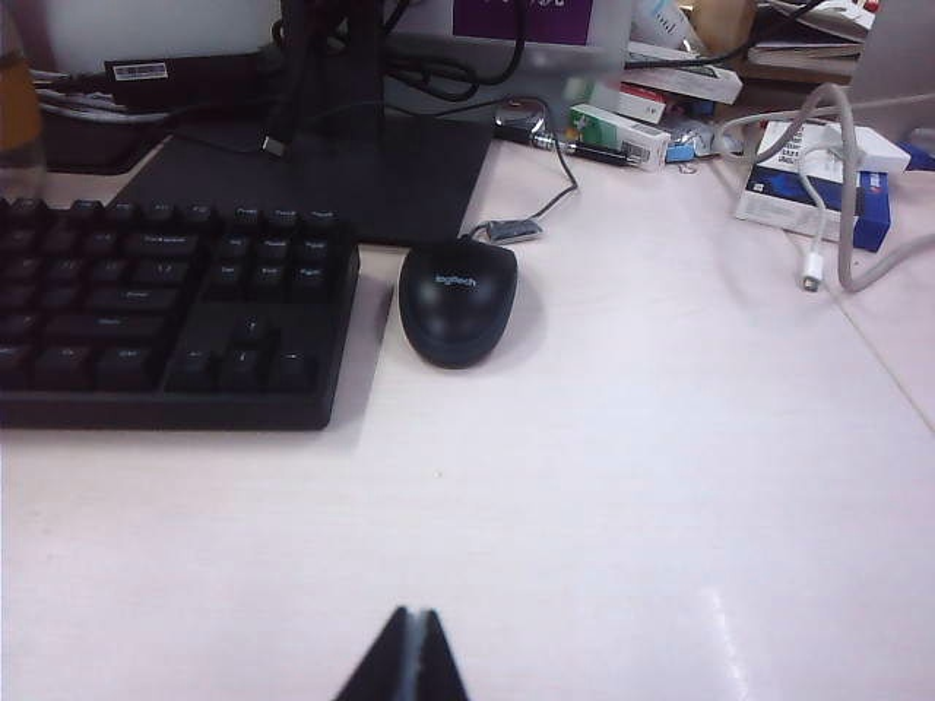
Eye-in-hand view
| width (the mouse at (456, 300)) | 5.8 centimeters. |
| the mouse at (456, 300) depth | 32.1 centimeters. |
